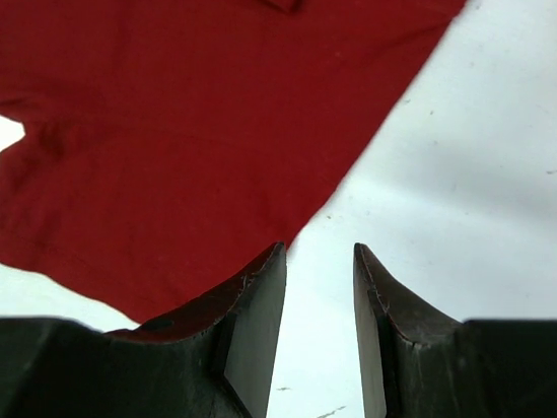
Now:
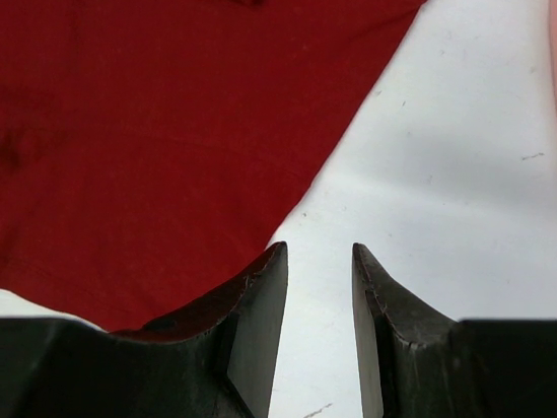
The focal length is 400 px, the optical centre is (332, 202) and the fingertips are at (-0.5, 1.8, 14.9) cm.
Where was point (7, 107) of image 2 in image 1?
[56, 100]
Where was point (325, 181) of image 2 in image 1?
[350, 185]
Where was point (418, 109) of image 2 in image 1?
[445, 118]
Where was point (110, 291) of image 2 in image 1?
[138, 281]
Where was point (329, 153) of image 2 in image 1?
[355, 159]
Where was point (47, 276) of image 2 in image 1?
[80, 263]
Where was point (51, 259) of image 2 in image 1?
[85, 247]
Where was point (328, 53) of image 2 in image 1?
[360, 61]
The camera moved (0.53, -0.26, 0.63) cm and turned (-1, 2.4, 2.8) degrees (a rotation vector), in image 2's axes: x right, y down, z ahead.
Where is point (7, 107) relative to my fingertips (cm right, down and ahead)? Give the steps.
In image 1: (56, 100)
Lens distortion: small
Corrected for the turn = (56, 100) rotated by (1, -2.4, -2.8) degrees = (24, 104)
Parallax in x = 24 - 7 = 17 px
Pixels from centre = 24 - 332 = -308 px
Depth = (focal length * move right - pixels from centre * move ahead) / parallax = (400 * 0.53 - (-308) * 0.63) / 17 = (212 - (-194.04)) / 17 = 406.04 / 17 = 23.9 cm
Right of the camera: about -19.7 cm
Down from the camera: about -5.8 cm
Offset = (right, down, depth) - fingertips = (-19.7, -5.8, 23.9) - (-0.5, 1.8, 14.9) = (-19.2, -7.6, 9.0) cm
If I closed now, would that point be between the fingertips? no
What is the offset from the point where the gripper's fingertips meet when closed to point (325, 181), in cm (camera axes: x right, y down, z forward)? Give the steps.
In image 1: (350, 185)
Lens distortion: small
Corrected for the turn = (350, 185) rotated by (1, -2.4, -2.8) degrees = (332, 178)
Parallax in x = 332 - 325 = 7 px, too small to triangulate
Depth by eye: about 28.8 cm
Right of the camera = (x - centre x) * depth / focal length = (325 - 332) * 28.8 / 400 = -0.5 cm
Down from the camera = (y - centre y) * depth / focal length = (181 - 202) * 28.8 / 400 = -1.5 cm
Offset = (right, down, depth) - fingertips = (-0.5, -1.5, 28.8) - (-0.5, 1.8, 14.9) = (0.0, -3.3, 13.9) cm
If I closed now, would that point be between the fingertips? no
